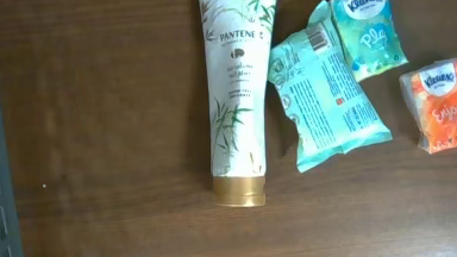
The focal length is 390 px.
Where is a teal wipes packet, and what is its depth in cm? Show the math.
Location: (329, 108)
Opposite edges: (289, 36), (345, 153)
Apparent size = √((345 − 289)² + (153 − 36)²) = 130 px
Real size ≈ 11.2 cm
Distance = focal length × real size / apparent size = 390 × 11.2 / 130 = 33.6 cm
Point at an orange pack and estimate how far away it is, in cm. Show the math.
Location: (437, 92)
Opposite edges: (431, 66), (453, 146)
Apparent size = √((453 − 431)² + (146 − 66)²) = 83 px
Real size ≈ 7.4 cm
Distance = focal length × real size / apparent size = 390 × 7.4 / 83 = 34.8 cm
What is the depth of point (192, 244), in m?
0.387
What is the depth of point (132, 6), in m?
0.352
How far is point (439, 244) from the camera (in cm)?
38.8
